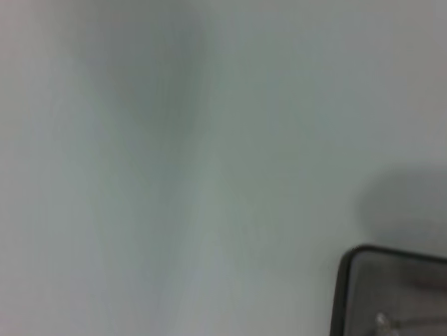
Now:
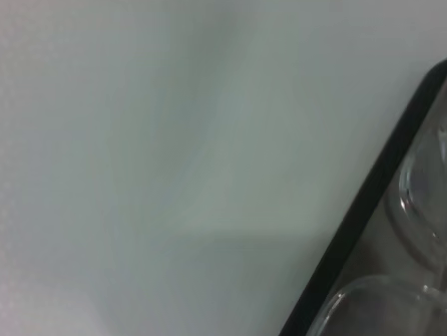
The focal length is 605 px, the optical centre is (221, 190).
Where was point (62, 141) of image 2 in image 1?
[74, 291]
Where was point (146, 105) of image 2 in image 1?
[135, 242]
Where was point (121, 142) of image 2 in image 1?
[120, 278]
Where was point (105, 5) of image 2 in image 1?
[86, 170]
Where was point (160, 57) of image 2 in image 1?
[139, 197]
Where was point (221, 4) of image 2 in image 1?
[184, 132]
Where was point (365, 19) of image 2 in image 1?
[330, 93]
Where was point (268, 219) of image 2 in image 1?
[263, 309]
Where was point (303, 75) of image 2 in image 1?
[274, 169]
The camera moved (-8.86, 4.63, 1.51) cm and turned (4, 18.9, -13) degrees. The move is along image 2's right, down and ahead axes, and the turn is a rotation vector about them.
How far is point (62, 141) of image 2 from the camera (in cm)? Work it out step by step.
Match in image 1: (74, 291)
Lens distortion: small
Corrected for the turn = (74, 291) rotated by (-4, -18.9, 13) degrees = (-197, 287)
Parallax in x = -197 - 62 = -259 px
Pixels from centre = -197 - 221 = -418 px
Depth = (focal length · move right - pixels from centre · move ahead) / parallax = (605 · (-8.86) - (-418) · 1.51) / (-259) = (-5360.3 - (-631.18)) / (-259) = -4729.12 / (-259) = 18.3 cm
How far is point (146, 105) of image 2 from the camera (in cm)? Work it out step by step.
Match in image 1: (135, 242)
Lens distortion: small
Corrected for the turn = (135, 242) rotated by (-4, -18.9, 13) degrees = (-103, 245)
Parallax in x = -103 - 146 = -249 px
Pixels from centre = -103 - 221 = -324 px
Depth = (focal length · move right - pixels from centre · move ahead) / parallax = (605 · (-8.86) - (-324) · 1.51) / (-249) = (-5360.3 - (-489.24)) / (-249) = -4871.06 / (-249) = 19.6 cm
